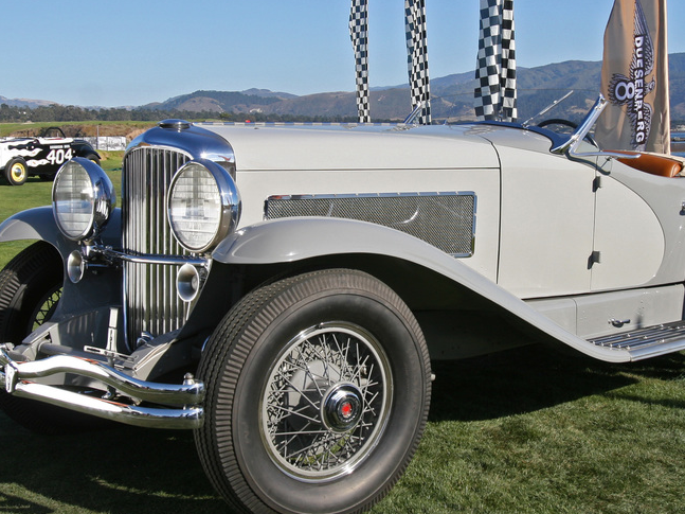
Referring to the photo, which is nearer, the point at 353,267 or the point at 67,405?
the point at 67,405

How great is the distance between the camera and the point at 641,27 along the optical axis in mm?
7742

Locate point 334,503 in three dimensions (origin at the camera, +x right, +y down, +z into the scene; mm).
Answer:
(-27, 836, 2768)

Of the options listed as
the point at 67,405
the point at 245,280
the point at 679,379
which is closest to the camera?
the point at 67,405

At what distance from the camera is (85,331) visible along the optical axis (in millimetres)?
3364

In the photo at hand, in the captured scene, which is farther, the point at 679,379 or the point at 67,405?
the point at 679,379

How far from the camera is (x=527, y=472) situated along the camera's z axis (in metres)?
3.20

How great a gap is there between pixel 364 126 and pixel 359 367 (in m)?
1.60

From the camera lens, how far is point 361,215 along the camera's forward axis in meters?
3.27

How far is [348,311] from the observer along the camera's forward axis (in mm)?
2778

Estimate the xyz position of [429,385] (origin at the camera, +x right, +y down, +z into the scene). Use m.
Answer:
(0.32, 0.47, 2.98)

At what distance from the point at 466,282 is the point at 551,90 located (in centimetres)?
202

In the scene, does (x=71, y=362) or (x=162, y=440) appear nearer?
(x=71, y=362)

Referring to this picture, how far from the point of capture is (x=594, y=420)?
3.82 meters

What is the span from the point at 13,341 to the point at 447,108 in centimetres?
281

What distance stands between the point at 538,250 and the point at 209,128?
1.60 m

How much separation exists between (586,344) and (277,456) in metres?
1.48

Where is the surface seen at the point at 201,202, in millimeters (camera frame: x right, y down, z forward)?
(-504, -195, 2905)

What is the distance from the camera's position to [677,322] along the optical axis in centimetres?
432

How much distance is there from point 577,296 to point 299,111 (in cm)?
209

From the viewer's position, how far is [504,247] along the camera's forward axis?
3613mm

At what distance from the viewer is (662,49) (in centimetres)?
757

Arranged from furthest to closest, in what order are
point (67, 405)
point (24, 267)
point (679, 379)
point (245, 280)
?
point (679, 379) > point (24, 267) > point (245, 280) > point (67, 405)
